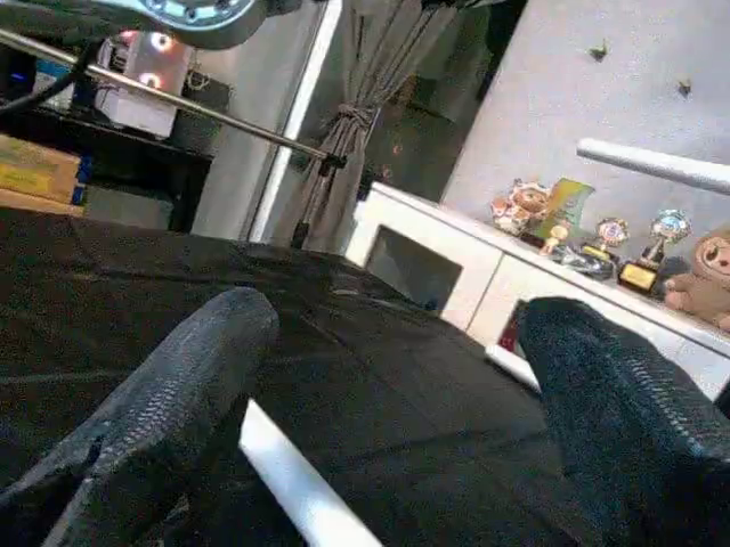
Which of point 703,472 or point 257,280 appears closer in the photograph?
point 703,472

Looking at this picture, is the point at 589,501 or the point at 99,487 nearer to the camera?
the point at 99,487

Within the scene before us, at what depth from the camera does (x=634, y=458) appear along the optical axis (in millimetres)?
67

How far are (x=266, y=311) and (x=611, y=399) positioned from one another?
2.53 inches

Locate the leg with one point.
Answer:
(301, 484)

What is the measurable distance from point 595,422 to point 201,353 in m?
0.067

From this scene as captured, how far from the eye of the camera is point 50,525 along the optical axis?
5.0 centimetres

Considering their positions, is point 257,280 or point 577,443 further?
point 257,280

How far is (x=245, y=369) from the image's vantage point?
0.080m

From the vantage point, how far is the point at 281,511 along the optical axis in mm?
293

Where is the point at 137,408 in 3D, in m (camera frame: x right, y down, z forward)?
(-0.032, 0.018, 0.062)

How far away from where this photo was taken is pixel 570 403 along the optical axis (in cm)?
8.1

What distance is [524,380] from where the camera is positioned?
63.9 cm

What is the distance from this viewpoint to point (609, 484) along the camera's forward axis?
71 millimetres

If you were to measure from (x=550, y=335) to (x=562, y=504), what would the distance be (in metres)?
0.418

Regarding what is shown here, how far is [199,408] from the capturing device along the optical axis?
0.220 ft

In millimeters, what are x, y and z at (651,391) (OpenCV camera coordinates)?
(45, 18, 68)
